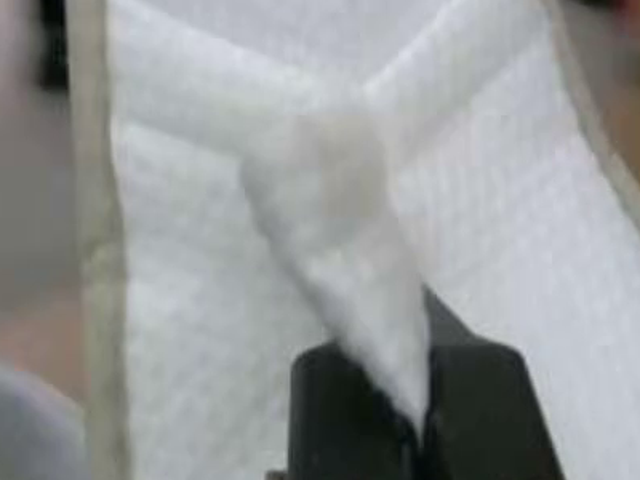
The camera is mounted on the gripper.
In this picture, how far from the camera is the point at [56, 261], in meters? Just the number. 1.064
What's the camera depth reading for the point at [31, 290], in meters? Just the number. 1.014
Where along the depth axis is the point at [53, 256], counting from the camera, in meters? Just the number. 1.071
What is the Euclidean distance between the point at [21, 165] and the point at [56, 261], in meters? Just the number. 0.291
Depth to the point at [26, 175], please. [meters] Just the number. 1.263
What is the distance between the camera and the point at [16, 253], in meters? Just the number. 1.086
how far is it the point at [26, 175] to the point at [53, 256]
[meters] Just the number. 0.240
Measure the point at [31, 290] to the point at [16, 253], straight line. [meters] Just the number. 0.093
